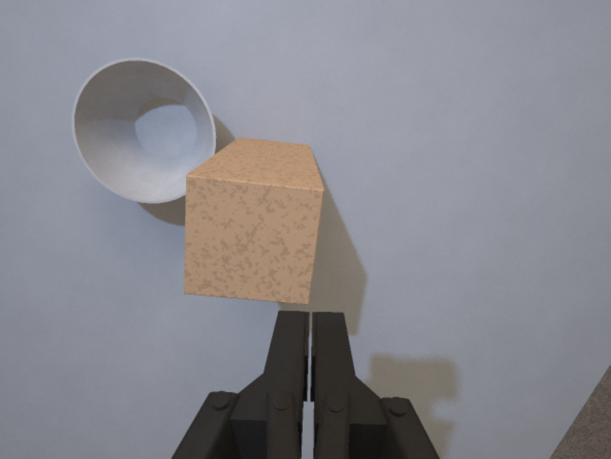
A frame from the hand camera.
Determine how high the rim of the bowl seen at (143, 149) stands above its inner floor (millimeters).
~60 mm
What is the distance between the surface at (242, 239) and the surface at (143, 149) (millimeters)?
~243 mm
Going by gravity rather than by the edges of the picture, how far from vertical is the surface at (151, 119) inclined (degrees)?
~90 degrees
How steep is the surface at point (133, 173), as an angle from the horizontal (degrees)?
~64 degrees
